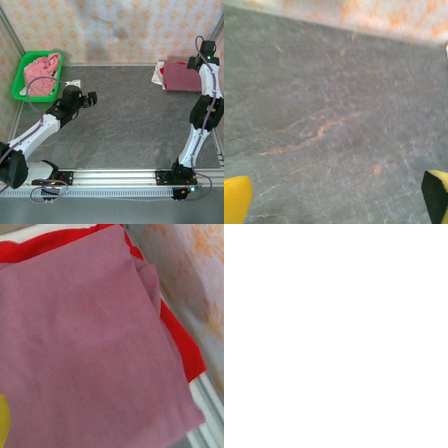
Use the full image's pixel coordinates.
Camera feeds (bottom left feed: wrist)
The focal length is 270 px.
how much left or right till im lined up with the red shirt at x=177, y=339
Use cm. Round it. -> 3 cm to the right.
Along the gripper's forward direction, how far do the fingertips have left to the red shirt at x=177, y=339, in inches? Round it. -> 6 in.
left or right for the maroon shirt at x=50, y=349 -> Left.
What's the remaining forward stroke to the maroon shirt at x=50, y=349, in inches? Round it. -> 4 in.
